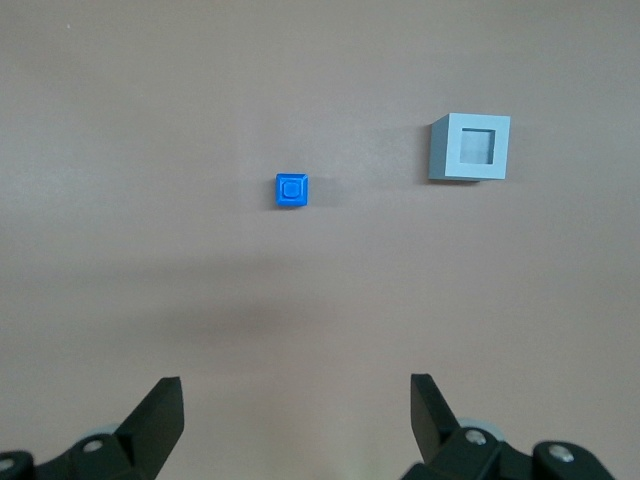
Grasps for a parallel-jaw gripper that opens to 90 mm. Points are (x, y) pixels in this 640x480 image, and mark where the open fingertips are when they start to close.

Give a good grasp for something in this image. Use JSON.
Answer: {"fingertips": [[270, 190], [313, 190]]}

